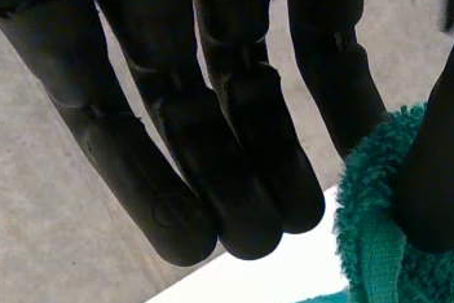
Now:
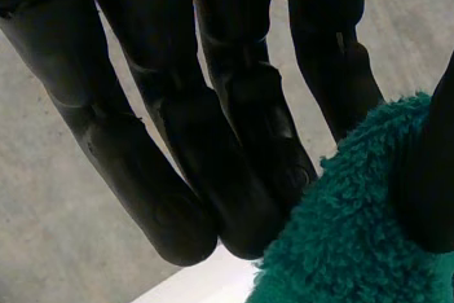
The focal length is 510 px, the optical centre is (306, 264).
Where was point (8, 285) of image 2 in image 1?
out of view
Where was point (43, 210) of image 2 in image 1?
out of view
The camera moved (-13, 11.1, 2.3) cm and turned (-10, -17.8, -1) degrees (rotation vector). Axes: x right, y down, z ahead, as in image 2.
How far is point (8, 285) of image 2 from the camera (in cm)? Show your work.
Same point in image 1: out of view, so can't triangulate
Depth by eye ~ 58.6 cm
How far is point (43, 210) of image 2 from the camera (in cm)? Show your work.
Same point in image 1: out of view, so can't triangulate
Depth by eye ~ 57.8 cm
